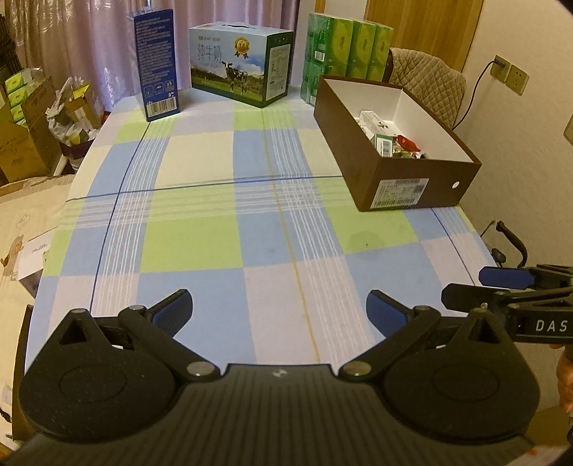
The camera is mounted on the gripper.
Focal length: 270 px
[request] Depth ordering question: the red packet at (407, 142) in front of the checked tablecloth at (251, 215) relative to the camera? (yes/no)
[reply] no
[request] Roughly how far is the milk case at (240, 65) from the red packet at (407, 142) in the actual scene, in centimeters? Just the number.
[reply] 45.7
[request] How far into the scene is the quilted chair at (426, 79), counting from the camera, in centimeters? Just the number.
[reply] 75.2
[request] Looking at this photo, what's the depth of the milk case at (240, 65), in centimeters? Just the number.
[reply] 58.4
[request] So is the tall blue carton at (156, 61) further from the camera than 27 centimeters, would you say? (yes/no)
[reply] yes
